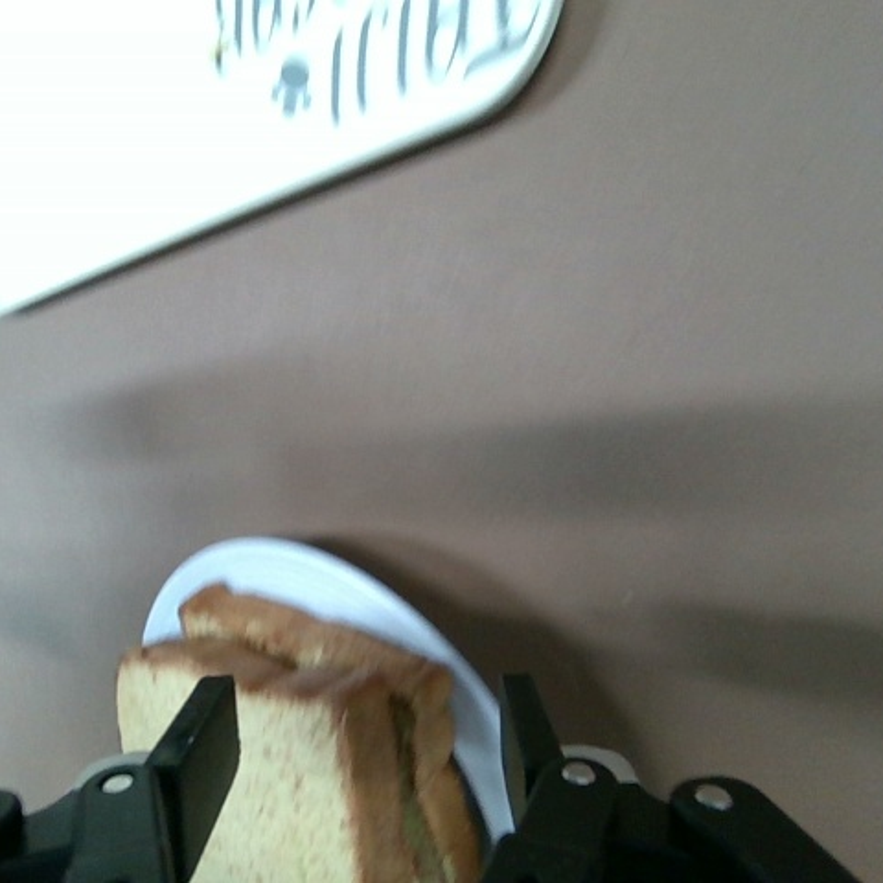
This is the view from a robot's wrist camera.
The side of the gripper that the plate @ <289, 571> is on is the left.
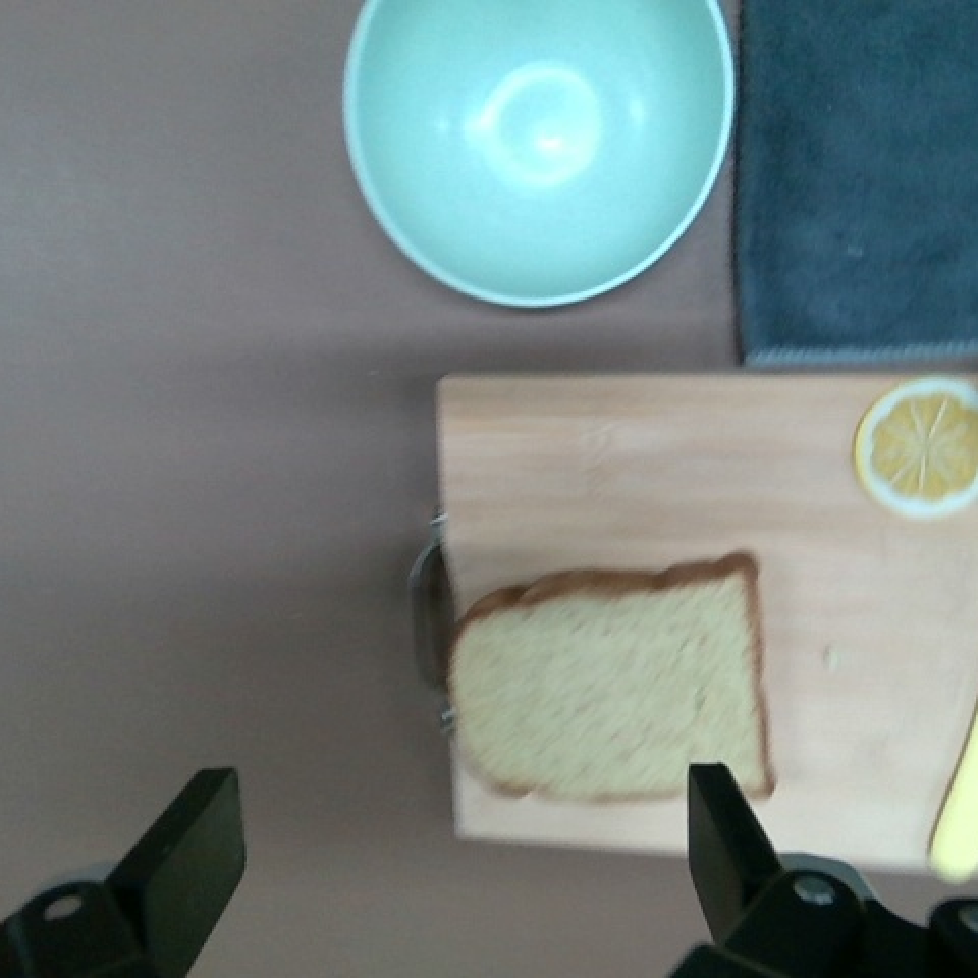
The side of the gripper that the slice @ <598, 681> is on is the right.
